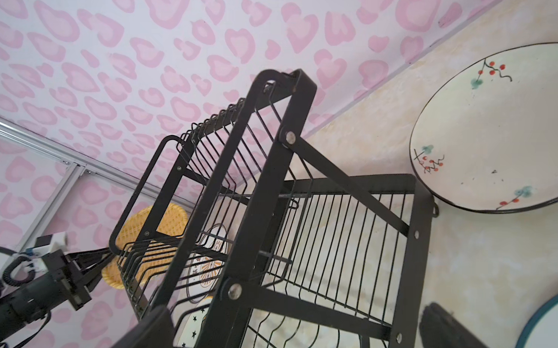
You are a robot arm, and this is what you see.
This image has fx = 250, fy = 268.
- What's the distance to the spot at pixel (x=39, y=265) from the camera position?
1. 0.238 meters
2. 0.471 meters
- 2.
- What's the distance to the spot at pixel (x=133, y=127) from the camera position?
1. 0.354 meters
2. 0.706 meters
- 2.
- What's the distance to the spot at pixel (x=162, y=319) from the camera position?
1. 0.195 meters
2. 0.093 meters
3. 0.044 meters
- 2.
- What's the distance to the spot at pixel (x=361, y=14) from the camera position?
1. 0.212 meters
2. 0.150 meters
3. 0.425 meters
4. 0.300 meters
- 3.
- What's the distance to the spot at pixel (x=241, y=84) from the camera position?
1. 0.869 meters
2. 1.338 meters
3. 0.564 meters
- 3.
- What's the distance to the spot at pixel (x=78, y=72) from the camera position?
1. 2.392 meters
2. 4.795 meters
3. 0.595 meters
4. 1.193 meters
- 3.
